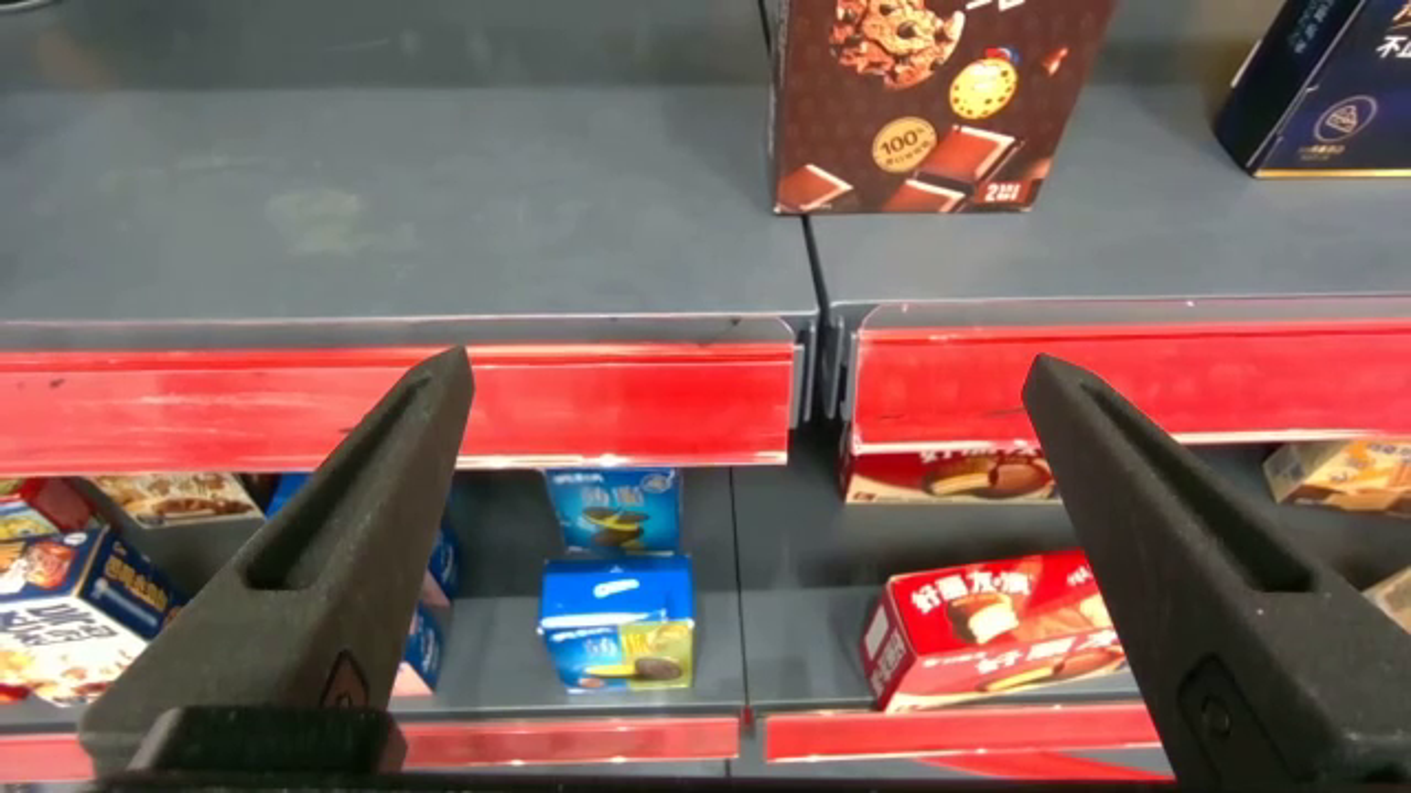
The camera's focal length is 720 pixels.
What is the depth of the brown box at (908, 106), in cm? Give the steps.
Physical span ≈ 9.0 cm
Edges: (774, 106), (1072, 106)
Span in pixels = 1072 − 774 = 298 px
Distance from the camera = focal length × physical span ÷ span in pixels = 720 × 9.0 ÷ 298 = 21.7 cm
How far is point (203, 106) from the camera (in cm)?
29.2
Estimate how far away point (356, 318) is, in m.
0.218
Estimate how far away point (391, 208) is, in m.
0.252
